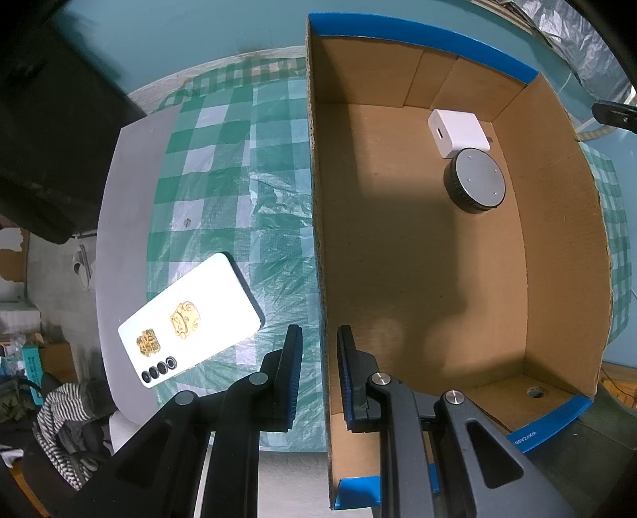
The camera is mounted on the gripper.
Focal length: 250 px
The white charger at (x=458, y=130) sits 17.4 centimeters from the camera.
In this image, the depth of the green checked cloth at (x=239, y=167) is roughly 20.7 centimeters.
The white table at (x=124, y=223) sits 20.7 centimeters from the camera.
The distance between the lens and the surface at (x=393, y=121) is 20.5 centimeters.
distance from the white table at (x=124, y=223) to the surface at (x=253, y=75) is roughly 22.5 centimeters
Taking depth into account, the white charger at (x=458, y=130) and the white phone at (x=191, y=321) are 30.2 centimeters apart.
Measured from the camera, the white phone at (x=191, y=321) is 19.2 centimeters away.
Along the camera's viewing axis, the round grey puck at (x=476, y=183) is 16.9 centimeters out.
